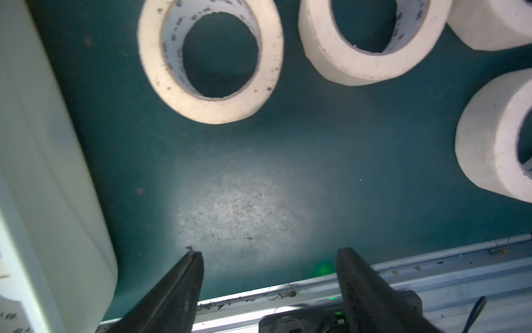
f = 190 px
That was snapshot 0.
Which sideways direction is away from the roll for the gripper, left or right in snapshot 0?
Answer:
right
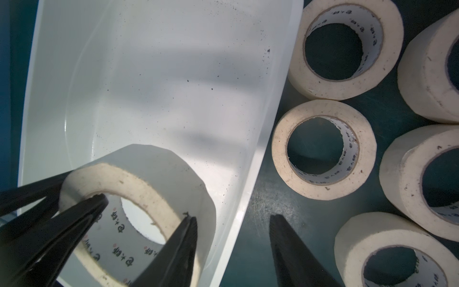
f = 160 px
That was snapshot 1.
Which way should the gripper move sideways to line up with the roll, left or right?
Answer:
right
